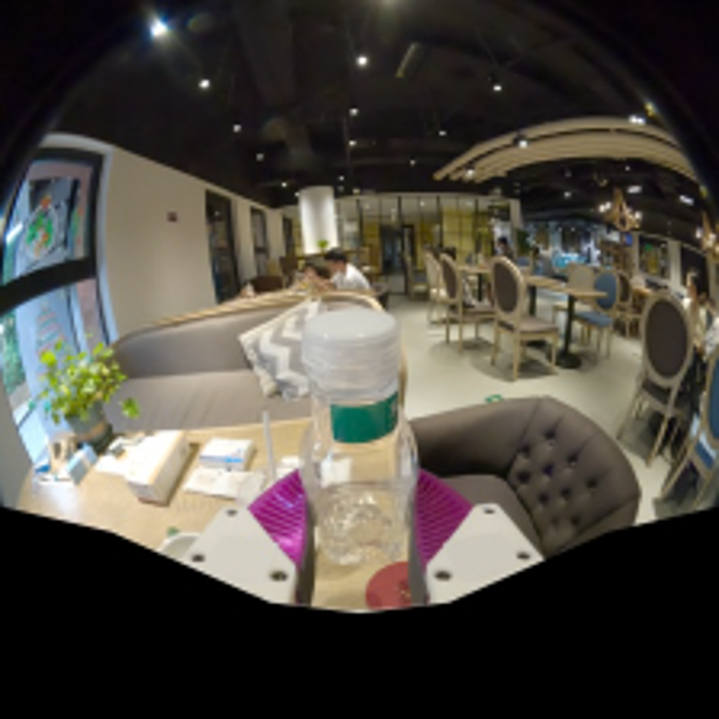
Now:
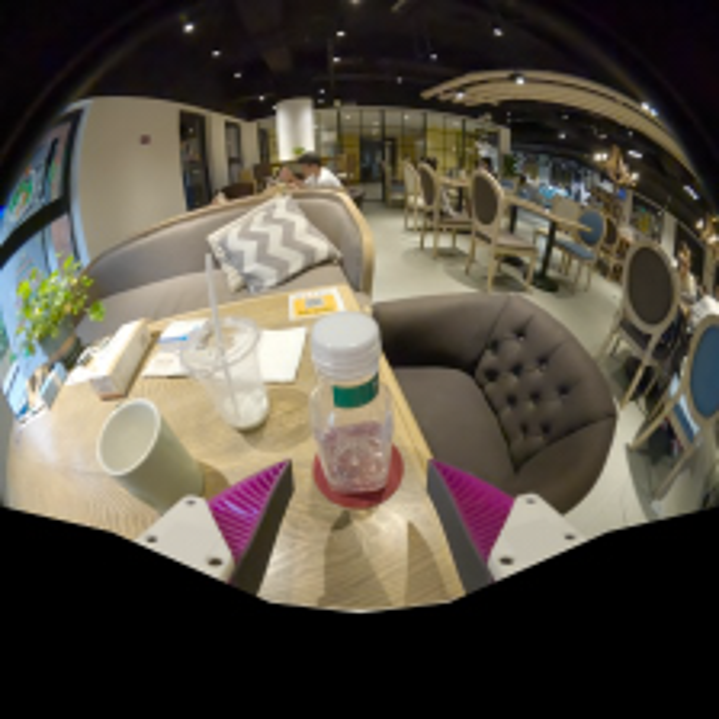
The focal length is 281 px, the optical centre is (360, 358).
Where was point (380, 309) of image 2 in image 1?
[417, 425]
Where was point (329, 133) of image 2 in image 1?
[350, 223]
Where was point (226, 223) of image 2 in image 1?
[258, 324]
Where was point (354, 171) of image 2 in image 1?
[377, 264]
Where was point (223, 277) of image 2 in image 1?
[255, 380]
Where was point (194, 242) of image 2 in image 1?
[226, 340]
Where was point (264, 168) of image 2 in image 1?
[290, 261]
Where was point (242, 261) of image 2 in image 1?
[275, 367]
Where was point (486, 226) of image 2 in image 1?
[509, 314]
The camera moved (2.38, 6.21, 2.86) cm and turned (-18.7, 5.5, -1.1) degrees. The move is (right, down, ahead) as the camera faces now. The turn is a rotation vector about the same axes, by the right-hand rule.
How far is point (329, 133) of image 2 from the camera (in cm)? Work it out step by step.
Match in image 1: (350, 223)
Lens distortion: too large to triangulate
Depth by eye ≈ 438.9 cm
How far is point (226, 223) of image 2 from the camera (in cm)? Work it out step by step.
Match in image 1: (258, 324)
Lens distortion: too large to triangulate
Depth by eye ≈ 116.4 cm
